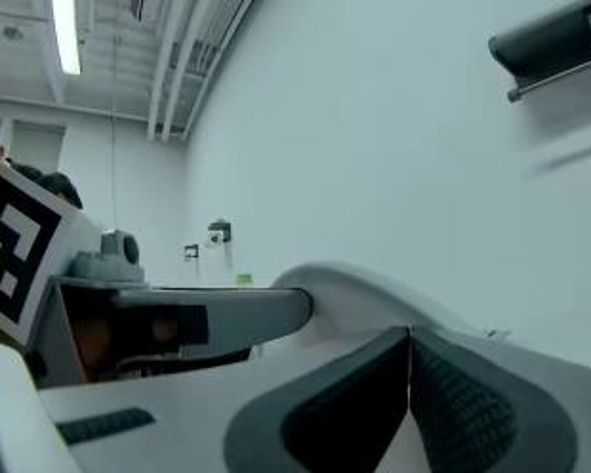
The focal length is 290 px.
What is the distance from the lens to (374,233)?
61.4 centimetres

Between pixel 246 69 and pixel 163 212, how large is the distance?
8.005 feet

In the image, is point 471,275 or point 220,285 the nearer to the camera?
point 471,275

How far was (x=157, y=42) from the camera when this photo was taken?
248.2cm

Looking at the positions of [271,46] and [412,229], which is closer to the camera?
[412,229]

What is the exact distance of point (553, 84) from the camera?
0.25 metres

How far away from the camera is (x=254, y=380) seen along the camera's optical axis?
0.249 feet

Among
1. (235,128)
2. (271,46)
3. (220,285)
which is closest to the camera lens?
(271,46)

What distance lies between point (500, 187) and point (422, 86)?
0.27 metres

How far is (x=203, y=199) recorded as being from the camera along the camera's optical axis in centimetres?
247.6

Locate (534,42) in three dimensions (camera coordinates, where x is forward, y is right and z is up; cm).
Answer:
(22.2, 28.5, 24.6)

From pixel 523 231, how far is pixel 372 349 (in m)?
0.37

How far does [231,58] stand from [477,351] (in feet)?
7.96

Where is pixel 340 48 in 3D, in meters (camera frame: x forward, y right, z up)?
(0.735, 0.097, 0.545)

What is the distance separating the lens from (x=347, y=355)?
0.09 m

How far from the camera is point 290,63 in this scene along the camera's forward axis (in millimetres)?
1050

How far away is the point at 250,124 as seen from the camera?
1.42 meters

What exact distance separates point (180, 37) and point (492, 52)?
259.9cm

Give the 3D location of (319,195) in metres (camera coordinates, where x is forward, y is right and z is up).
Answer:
(0.821, 0.064, 0.114)

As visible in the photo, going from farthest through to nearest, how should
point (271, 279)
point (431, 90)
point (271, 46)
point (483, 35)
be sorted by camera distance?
point (271, 46), point (271, 279), point (431, 90), point (483, 35)

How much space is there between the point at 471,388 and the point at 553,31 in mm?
405

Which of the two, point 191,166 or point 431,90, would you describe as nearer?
point 431,90

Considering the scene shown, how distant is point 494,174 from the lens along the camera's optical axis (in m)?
0.35
